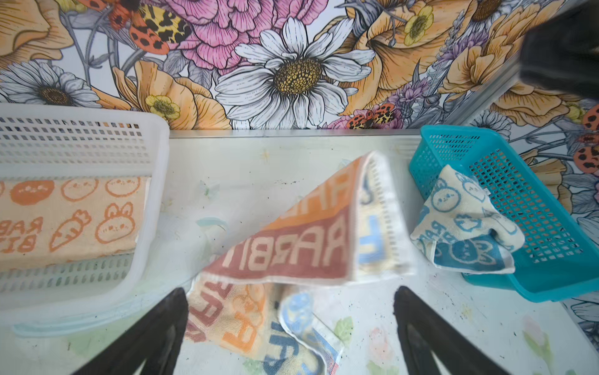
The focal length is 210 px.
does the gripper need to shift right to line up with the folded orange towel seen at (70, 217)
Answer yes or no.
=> no
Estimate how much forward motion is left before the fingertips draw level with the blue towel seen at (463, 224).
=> 21.5 centimeters
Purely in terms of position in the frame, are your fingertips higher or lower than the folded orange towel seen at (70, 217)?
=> lower
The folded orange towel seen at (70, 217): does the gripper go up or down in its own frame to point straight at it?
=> down
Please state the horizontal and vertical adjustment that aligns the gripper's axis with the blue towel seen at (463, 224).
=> 28.7 centimeters to the right and 12.9 centimeters down
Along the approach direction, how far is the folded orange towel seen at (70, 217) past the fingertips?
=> 20.2 centimeters
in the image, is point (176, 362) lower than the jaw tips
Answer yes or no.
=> yes
